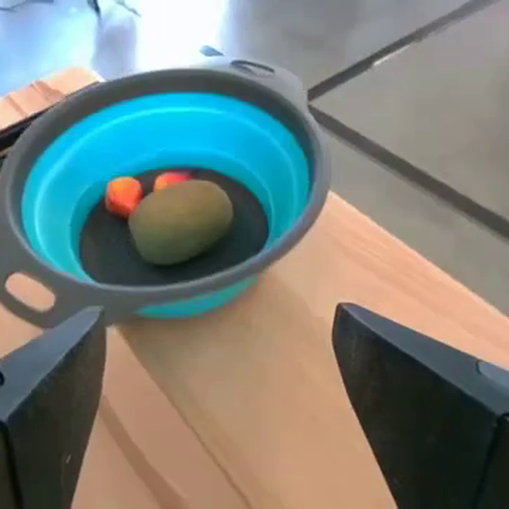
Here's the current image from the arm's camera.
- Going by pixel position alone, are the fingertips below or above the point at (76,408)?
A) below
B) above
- B) above
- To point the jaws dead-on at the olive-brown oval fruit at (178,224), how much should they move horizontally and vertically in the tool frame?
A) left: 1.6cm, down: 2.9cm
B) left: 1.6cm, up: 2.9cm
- A) left: 1.6cm, down: 2.9cm
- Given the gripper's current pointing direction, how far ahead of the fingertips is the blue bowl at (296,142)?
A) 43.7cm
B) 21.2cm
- B) 21.2cm
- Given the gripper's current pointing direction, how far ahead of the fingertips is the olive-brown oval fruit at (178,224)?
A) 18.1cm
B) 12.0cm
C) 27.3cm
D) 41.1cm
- A) 18.1cm
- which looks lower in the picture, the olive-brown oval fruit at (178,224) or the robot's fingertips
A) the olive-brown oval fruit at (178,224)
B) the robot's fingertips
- B) the robot's fingertips
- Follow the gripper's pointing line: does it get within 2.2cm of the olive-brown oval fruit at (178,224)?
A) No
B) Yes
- A) No
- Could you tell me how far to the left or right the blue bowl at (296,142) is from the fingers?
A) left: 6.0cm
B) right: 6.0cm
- B) right: 6.0cm
